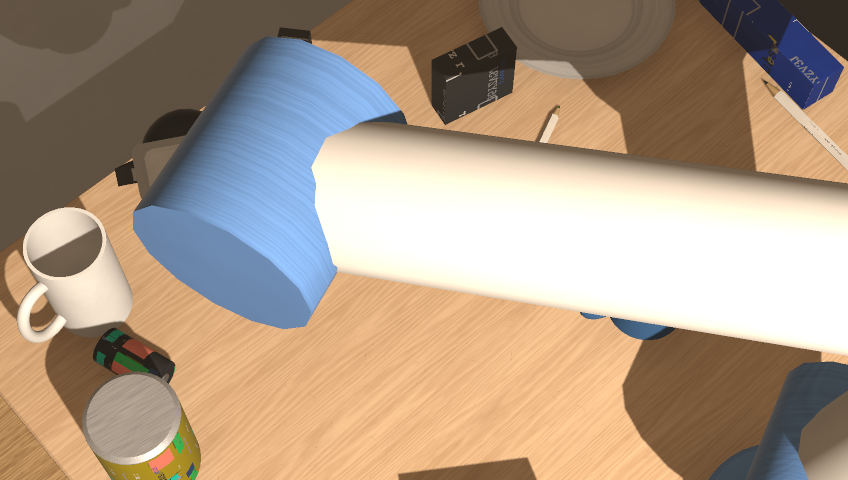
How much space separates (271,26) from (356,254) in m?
1.094

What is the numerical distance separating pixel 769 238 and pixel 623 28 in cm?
70.2

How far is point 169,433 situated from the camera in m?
1.000

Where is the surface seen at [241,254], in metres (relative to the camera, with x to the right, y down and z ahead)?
(-0.092, 0.007, 0.681)

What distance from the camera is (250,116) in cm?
69.6

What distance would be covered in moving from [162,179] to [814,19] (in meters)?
0.992

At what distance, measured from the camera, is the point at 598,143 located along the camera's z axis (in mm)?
1248

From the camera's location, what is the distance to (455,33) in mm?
1307

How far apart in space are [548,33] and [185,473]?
1.797ft

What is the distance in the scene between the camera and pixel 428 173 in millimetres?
678

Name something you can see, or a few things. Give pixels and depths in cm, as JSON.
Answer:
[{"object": "battery", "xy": [130, 356], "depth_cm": 111.2}, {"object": "can", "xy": [140, 430], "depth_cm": 100.1}]

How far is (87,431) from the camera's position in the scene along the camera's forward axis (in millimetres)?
1001

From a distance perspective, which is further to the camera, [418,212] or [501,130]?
[501,130]

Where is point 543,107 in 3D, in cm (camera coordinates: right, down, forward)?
(11.3, -12.5, 126.6)

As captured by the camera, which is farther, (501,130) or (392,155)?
(501,130)

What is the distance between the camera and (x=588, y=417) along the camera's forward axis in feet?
3.680

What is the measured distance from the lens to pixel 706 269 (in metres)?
0.641

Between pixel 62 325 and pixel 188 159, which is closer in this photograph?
pixel 188 159
